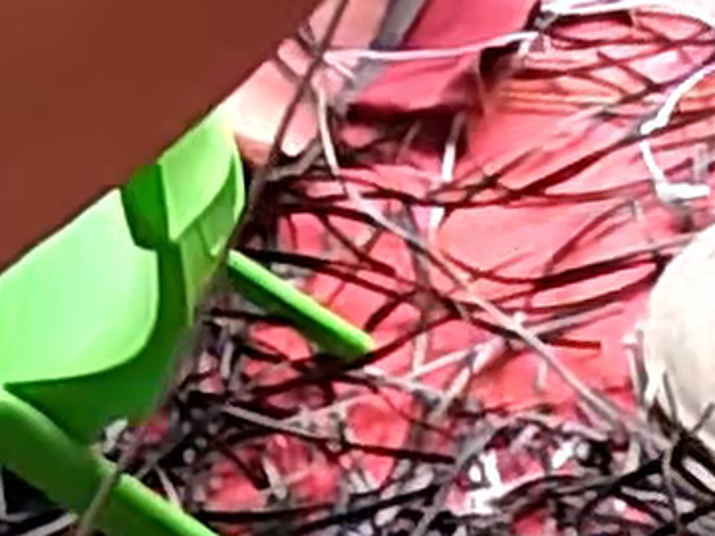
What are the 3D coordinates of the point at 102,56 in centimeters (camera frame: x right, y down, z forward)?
(-6.5, -5.4, 39.1)

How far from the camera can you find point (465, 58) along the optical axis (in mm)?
1637

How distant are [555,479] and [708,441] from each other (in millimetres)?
123

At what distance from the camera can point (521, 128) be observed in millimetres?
1601

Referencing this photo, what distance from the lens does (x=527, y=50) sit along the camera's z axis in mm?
1659

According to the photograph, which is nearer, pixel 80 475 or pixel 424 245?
pixel 80 475

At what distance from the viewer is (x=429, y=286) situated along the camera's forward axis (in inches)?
54.67

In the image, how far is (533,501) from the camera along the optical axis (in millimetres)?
1145

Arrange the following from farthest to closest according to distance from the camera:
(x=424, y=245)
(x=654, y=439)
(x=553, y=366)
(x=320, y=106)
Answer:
1. (x=320, y=106)
2. (x=424, y=245)
3. (x=553, y=366)
4. (x=654, y=439)

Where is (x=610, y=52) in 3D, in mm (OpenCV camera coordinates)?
(289, -246, 1680)

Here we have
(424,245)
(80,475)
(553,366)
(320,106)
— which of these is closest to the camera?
(80,475)

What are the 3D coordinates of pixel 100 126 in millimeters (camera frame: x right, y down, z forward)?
(-68, -38, 403)

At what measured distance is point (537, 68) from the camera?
65.27 inches

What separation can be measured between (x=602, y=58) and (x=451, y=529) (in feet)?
2.40

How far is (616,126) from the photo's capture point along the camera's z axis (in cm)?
156.7

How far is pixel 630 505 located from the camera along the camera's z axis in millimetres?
1121

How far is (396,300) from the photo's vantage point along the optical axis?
54.63 inches

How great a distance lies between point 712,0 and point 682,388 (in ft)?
2.32

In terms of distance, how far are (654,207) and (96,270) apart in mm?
695

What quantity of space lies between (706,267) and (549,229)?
20.9 centimetres

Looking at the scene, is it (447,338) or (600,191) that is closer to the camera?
(447,338)

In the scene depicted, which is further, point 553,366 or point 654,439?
point 553,366

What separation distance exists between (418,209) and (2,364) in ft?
2.03
